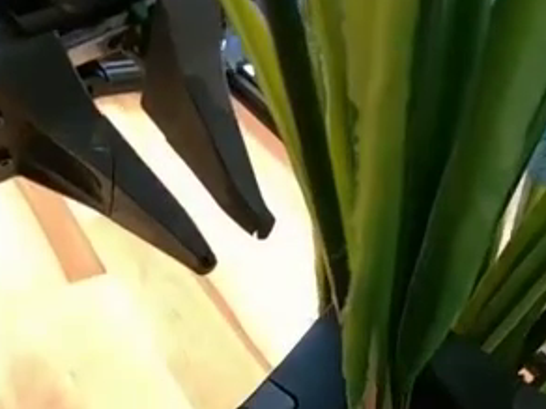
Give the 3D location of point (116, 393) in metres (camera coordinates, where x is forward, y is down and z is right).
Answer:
(0.306, 0.094, -0.077)

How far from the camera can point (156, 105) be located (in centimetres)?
22.1

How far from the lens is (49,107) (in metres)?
0.173

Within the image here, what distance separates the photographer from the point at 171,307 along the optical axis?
357 mm

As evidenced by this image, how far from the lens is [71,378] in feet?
1.016

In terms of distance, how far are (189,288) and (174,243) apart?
19.5 cm

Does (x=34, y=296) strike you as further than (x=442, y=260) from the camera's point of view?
Yes

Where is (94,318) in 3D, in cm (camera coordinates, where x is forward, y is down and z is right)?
(34.3, 6.3, -9.8)

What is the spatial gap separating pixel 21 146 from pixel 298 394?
15.0 centimetres

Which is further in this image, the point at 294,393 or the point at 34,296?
the point at 34,296

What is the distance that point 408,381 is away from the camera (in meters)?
0.080

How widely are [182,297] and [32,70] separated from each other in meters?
0.214

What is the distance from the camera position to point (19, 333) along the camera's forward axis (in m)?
0.328

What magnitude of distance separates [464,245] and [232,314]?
29.8 centimetres

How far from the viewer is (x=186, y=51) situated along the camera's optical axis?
0.193 metres

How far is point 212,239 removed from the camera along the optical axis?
41.1cm

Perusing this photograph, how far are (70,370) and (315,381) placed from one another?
26.9cm

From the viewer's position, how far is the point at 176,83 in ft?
0.649

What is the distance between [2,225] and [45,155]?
8.82 inches

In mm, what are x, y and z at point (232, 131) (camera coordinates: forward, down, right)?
(196, -23, -12)
